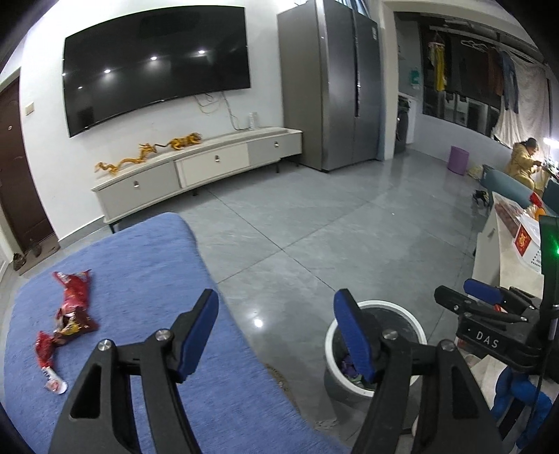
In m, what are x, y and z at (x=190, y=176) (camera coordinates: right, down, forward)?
(-0.650, -0.446, 1.483)

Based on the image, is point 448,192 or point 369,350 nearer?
point 369,350

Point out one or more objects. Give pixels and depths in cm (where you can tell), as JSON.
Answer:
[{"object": "long low white media cabinet", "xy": [196, 168], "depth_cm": 148.5}, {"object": "large dark wall-mounted television", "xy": [157, 61]}, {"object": "tall steel refrigerator", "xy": [328, 84], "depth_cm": 142.7}]

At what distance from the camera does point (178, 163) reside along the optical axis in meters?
1.379

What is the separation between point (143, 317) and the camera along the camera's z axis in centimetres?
24.8

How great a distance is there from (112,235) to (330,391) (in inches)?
29.48

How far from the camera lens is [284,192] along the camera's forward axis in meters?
1.634

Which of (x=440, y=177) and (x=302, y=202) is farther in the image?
(x=440, y=177)

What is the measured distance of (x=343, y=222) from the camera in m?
1.270

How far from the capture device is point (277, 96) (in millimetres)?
1868

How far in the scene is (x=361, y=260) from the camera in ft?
3.275

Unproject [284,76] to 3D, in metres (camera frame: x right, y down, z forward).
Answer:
(0.076, -1.599, 1.725)

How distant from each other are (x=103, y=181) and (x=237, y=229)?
1.027 meters

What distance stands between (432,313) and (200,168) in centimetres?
170.6

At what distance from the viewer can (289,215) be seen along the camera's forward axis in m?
1.362

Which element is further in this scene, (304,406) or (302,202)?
(302,202)

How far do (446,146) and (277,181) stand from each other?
310.9cm

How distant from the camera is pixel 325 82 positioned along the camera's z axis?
1.441 m
